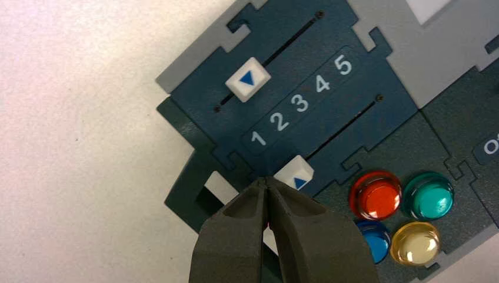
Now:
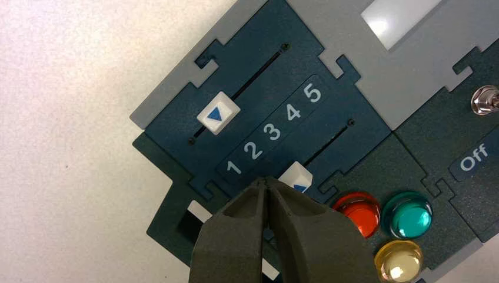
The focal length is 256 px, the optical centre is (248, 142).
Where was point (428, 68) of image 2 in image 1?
[461, 45]
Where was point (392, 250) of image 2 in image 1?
[410, 231]
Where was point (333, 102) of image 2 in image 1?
[363, 75]
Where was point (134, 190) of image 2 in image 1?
[144, 167]
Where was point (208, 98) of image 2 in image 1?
[237, 64]
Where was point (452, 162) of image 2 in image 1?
[476, 144]
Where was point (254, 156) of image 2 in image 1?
[280, 128]
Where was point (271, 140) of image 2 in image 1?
[298, 112]
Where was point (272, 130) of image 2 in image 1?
[300, 101]
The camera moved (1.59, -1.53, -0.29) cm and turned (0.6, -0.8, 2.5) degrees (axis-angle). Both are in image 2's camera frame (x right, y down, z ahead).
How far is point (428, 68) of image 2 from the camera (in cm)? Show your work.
Match in image 1: (461, 45)
Lens distortion: small
Corrected for the turn = (461, 45) rotated by (-0.6, 0.8, -2.5) degrees = (462, 38)
Shift in x = 462 - 428 = 34 px
Pixels from centre = 462 - 248 = 214 px
Depth = (focal length × move right - pixels from centre × move ahead) / shift = (256 × 1.59 - 214 × (-0.29)) / 34 = (407.04 - (-62.06)) / 34 = 469.1 / 34 = 13.8 cm
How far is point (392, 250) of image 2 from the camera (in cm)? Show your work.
Match in image 1: (410, 231)
Lens distortion: small
Corrected for the turn = (410, 231) rotated by (-0.6, 0.8, -2.5) degrees = (419, 228)
Shift in x = 419 - 392 = 27 px
Pixels from centre = 419 - 248 = 171 px
Depth = (focal length × move right - pixels from centre × move ahead) / shift = (256 × 1.59 - 171 × (-0.29)) / 27 = (407.04 - (-49.59)) / 27 = 456.63 / 27 = 16.9 cm
